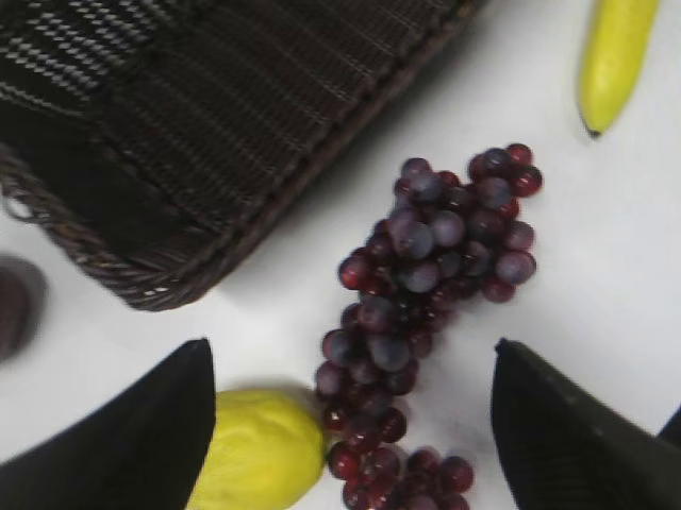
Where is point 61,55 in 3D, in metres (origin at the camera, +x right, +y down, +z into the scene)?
(-0.163, -0.107, 0.305)

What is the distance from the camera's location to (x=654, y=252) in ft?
0.999

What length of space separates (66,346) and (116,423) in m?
0.251

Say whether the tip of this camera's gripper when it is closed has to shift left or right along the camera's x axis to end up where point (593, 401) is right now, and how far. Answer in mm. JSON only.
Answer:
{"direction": "right", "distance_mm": 40}

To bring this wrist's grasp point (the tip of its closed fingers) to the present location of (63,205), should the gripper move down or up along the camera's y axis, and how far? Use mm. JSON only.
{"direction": "up", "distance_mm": 47}

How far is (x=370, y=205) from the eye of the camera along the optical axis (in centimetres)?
31.2

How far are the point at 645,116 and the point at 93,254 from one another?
31.0 centimetres

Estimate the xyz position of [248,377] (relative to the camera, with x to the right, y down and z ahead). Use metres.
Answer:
(-0.055, 0.079, 0.302)

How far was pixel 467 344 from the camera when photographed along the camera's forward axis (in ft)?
0.987

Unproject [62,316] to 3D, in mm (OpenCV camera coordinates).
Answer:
(-162, 44, 302)

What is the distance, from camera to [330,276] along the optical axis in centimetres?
30.8

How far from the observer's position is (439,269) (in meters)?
0.257

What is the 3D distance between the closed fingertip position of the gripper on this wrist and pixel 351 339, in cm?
14.6

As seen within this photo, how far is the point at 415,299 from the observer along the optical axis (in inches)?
10.45

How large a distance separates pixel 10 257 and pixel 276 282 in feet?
0.509

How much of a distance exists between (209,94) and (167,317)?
0.449 feet

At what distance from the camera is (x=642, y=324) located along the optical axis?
29.9 centimetres

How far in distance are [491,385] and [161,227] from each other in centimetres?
20.1

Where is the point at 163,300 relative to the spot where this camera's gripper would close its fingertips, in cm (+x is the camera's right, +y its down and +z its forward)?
(-7.5, -0.8, 9.0)

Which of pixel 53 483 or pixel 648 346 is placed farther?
pixel 648 346

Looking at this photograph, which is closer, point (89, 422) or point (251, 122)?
point (89, 422)

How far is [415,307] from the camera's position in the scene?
0.871ft

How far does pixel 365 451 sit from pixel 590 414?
0.191 meters

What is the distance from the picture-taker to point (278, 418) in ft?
0.805
